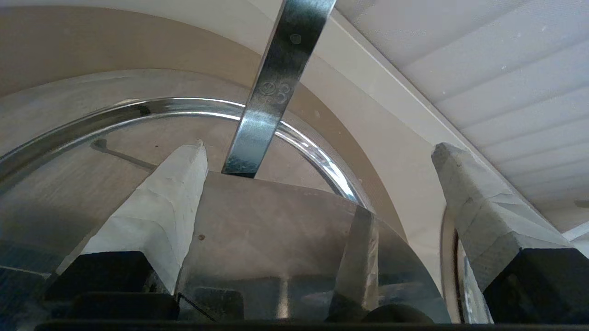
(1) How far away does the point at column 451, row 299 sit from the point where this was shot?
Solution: Approximately 28.5 cm
